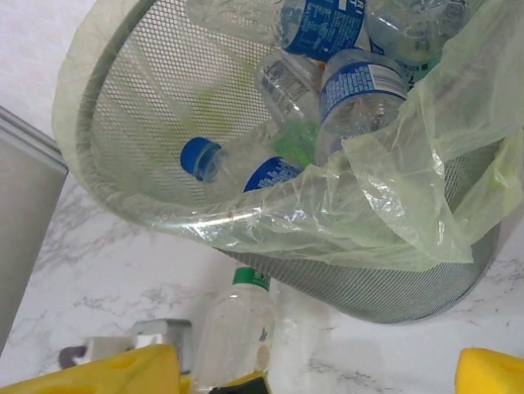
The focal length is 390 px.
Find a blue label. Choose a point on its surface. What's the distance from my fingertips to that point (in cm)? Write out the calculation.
Where the fingertips would meet: at (317, 367), depth ≈ 9.3 cm
Blue label: at (331, 20), depth ≈ 27.3 cm
Forward = object depth - fingertip depth = 27.3 - 9.3 = 18.0 cm
Right of the fingertips ≈ 1.1 cm
Down from the fingertips ≈ -17.4 cm
Total distance = √(forward² + right² + down²) = √(18.0² + 1.1² + (-17.4)²) = 25.1 cm
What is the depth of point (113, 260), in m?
0.605
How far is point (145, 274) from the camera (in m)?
0.561
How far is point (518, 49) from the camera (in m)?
0.137
